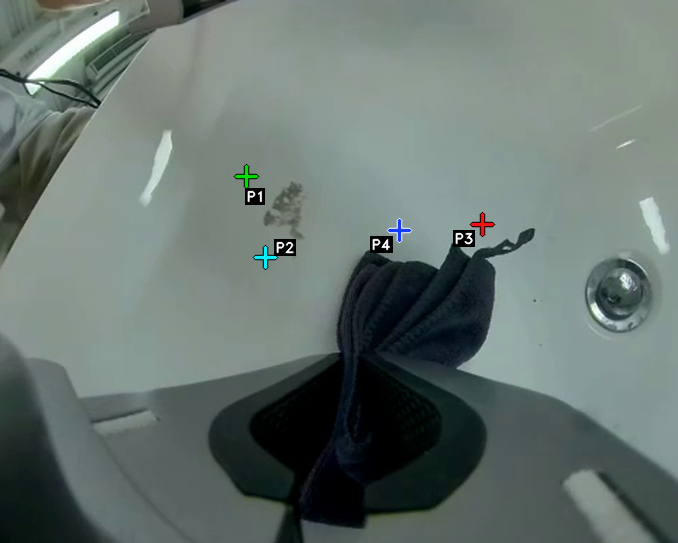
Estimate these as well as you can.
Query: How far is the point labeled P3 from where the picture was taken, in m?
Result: around 0.148 m
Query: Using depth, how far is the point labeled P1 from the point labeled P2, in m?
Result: around 0.059 m
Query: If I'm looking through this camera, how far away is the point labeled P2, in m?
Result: around 0.133 m
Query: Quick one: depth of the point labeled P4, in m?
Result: around 0.146 m
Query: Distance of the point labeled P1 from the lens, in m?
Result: around 0.134 m
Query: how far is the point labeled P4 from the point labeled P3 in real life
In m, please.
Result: around 0.074 m
